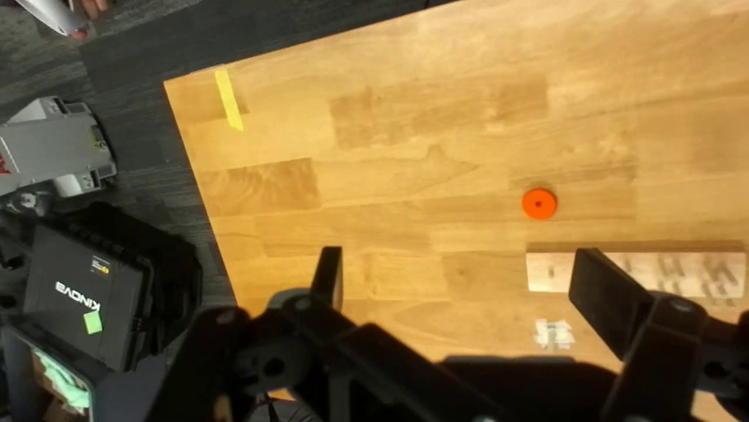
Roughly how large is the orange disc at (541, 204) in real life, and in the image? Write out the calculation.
Real size ≈ 3.8 cm
Endpoints: (522, 204), (556, 204)
Size in the image = 556 − 522 = 34 px
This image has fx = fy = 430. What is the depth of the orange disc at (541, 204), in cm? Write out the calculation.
Depth = focal length × real size / size in the image = 430 × 3.8 / 34 = 48.1 cm
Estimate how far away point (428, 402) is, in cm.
7.3
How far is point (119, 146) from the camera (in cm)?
212.6
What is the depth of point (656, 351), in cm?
9.0
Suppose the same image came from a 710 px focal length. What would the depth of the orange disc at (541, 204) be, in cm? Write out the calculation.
Depth = focal length × real size / size in the image = 710 × 3.8 / 34 = 79.4 cm
